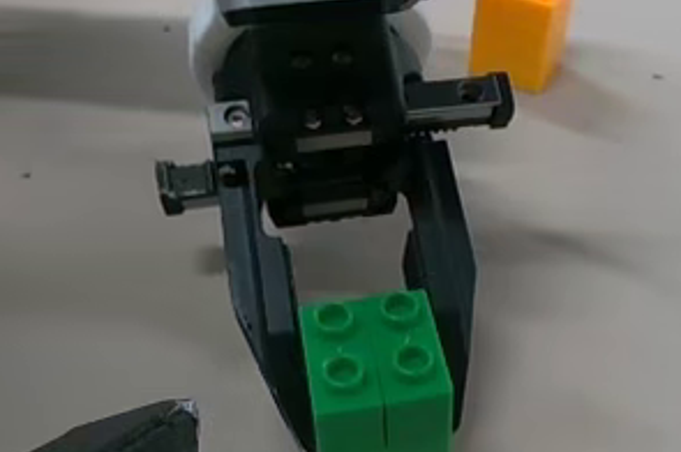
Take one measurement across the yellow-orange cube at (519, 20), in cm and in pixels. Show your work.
Real size ≈ 3.4 cm
Edges: (477, 13), (565, 28)
Size in pixels = √((565 - 477)² + (28 - 13)²) = 89 px
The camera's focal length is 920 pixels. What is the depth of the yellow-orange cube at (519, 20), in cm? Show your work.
Distance from the camera = focal length × real size / size in pixels = 920 × 3.4 / 89 = 35.1 cm
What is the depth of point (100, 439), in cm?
8.1
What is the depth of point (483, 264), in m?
0.276
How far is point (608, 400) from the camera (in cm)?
24.4
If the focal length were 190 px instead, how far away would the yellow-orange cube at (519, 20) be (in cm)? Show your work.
Distance from the camera = focal length × real size / size in pixels = 190 × 3.4 / 89 = 7.3 cm
